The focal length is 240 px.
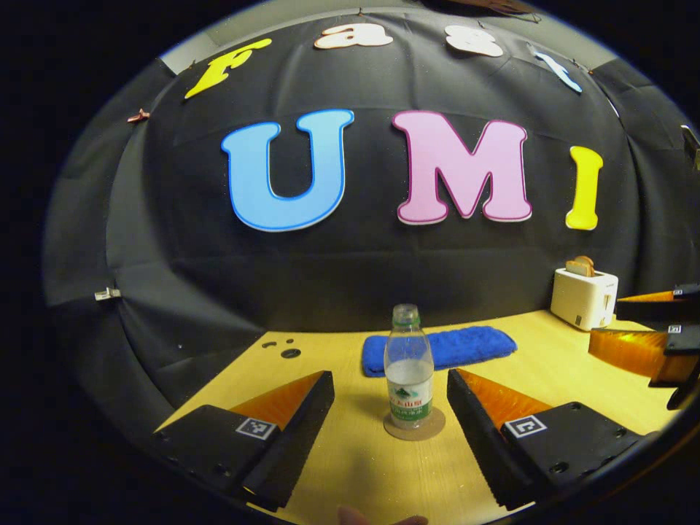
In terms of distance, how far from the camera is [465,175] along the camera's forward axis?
441 millimetres

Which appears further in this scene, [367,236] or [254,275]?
[254,275]

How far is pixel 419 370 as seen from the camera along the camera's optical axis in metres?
0.226

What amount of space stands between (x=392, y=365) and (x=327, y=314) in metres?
0.382

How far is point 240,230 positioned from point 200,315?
355 millimetres

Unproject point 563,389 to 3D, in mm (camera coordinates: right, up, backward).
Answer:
(350, -253, -213)

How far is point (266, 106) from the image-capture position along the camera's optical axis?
1.439 ft

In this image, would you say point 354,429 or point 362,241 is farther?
point 362,241

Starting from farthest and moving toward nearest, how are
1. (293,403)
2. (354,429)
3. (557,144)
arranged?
(557,144)
(354,429)
(293,403)

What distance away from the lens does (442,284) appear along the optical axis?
53.6 cm

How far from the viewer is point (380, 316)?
59.0 cm

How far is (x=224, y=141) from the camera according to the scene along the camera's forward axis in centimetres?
46.3

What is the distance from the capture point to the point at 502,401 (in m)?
0.083

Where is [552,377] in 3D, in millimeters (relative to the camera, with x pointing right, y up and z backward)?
(359, -245, -259)

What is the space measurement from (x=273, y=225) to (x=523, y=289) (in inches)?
26.55

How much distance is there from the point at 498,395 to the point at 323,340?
565mm

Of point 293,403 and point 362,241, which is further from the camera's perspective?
point 362,241

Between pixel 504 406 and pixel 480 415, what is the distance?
15 mm

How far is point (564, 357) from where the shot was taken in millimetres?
298

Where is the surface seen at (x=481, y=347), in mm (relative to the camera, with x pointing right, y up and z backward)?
(267, -203, -406)

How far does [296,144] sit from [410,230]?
337 mm

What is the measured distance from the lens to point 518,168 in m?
0.418

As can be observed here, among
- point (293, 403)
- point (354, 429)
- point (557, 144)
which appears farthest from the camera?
point (557, 144)
